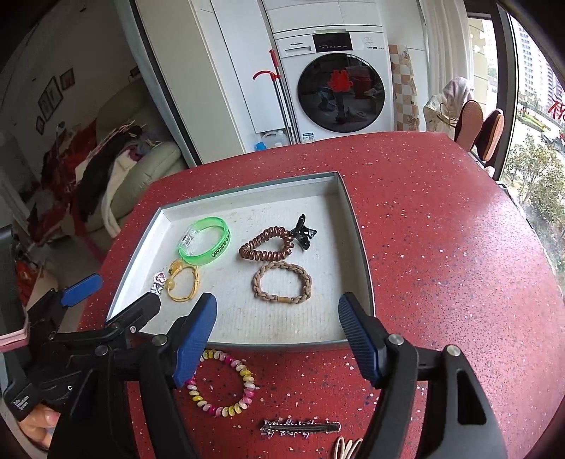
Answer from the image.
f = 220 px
Q1. Can you tell how much farther the camera is from point (310, 228) than from the shallow white tray @ (247, 325)? (in cm) Roughly is fine.
A1. 6

Q2. Calculate the distance from the red speckled table @ (441, 247) to the shallow white tray @ (247, 325). (in cm) Roughly is fine.
A2. 23

Q3. What's the camera's distance to the red speckled table @ (441, 247)? (in cm) Roughly is fine.
A3. 19

Q4. What's the as-the-crow-flies distance from point (227, 183) to point (235, 296)? (in cm) Roughly is fine.
A4. 24

Q5. how much further is point (308, 144) than point (377, 327) from the cam
(in cm) Roughly is fine.
A5. 34

Q6. Of the two, point (254, 82) and point (227, 183), which one is farther back?
A6. point (254, 82)

Q7. How far does point (250, 58) lie from the point of view of this shot? (in cm) Roughly is fine.
A7. 87

